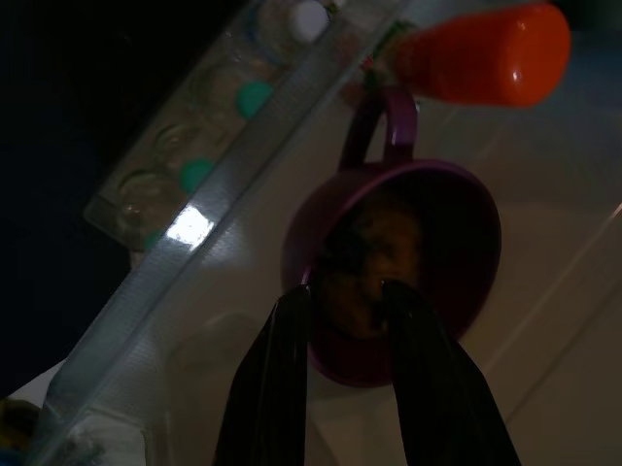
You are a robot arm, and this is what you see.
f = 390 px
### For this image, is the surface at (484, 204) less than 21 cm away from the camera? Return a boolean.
True

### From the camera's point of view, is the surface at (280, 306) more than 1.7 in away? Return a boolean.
True

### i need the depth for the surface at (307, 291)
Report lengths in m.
Roughly 0.106 m from the viewpoint.

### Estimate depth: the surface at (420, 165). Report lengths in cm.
Approximately 12.9 cm.

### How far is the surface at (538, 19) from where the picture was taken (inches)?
That's 6.6 in.

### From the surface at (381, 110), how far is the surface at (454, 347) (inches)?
Best guess: 4.0 in.

